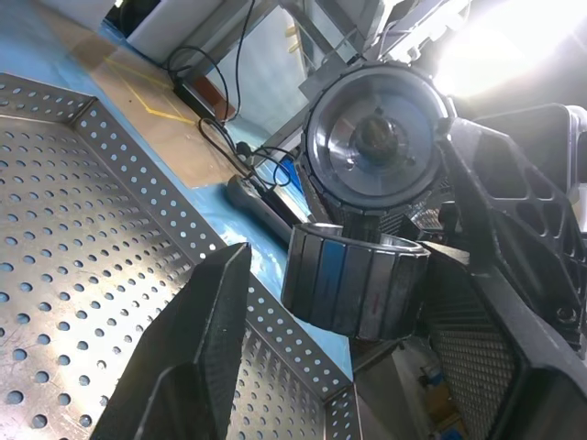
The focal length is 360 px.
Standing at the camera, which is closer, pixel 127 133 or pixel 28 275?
pixel 28 275

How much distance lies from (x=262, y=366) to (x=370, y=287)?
275mm

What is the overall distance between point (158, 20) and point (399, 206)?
0.85 meters

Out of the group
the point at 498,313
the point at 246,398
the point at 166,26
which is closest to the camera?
the point at 498,313

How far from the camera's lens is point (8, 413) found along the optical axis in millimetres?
144

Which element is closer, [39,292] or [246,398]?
[39,292]

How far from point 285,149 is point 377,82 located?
78.2 centimetres

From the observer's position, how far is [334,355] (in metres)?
0.45

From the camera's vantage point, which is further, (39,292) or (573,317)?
(39,292)

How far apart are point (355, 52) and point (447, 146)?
93.1 centimetres

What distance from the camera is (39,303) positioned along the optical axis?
0.19 metres

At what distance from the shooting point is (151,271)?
0.29 metres

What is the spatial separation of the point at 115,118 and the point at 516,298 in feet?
1.24

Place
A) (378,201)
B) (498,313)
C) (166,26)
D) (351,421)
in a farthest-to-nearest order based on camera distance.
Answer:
(166,26) → (351,421) → (378,201) → (498,313)

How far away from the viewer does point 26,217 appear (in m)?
0.22

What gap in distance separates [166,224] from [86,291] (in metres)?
0.14

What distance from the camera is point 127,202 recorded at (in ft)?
1.10

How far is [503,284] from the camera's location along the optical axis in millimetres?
73

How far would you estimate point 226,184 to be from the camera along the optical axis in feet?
2.15

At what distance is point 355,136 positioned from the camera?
3.84 inches

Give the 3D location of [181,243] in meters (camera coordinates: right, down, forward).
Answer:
(-0.110, 0.021, 0.355)

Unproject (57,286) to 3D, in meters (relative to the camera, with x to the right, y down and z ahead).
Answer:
(-0.136, 0.037, 0.205)

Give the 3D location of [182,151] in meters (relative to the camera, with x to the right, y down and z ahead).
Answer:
(-0.181, -0.115, 0.585)
